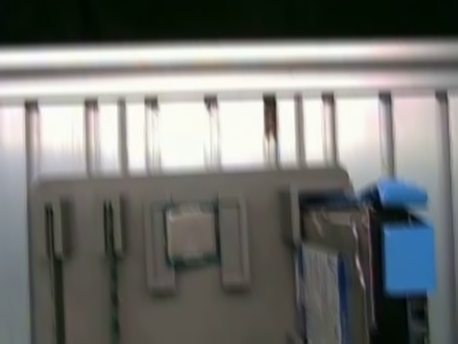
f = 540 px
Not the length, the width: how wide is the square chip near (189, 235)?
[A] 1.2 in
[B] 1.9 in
[A] 1.2 in

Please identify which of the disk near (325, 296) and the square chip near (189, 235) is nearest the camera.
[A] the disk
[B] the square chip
[A] the disk

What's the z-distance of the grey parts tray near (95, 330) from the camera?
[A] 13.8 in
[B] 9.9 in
[A] 13.8 in

